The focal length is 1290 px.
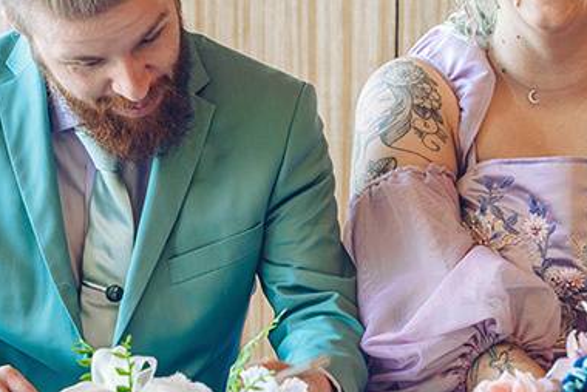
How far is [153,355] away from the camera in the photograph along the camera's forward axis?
1819 millimetres

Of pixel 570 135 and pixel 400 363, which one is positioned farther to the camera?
pixel 570 135

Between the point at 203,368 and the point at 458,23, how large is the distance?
74 centimetres

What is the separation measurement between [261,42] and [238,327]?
1.47m

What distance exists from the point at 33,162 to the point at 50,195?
5 cm

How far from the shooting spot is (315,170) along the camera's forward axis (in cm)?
186

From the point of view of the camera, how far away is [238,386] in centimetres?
91

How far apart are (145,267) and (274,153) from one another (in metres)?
0.24

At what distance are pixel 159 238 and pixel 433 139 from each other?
0.47 m

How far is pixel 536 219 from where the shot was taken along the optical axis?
1.94 metres

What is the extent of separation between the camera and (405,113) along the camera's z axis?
1983 mm

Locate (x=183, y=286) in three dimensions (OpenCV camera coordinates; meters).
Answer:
(-0.15, 0.13, 1.79)

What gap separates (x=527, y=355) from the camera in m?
1.76

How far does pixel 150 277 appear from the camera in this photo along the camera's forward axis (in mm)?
1766

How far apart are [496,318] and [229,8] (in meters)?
1.73

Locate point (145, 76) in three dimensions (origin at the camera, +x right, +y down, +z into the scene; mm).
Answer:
(-191, -155, 1676)

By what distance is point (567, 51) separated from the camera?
6.79 feet

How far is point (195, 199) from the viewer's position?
180 centimetres

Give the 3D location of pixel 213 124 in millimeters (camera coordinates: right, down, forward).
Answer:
(-112, -102, 1825)
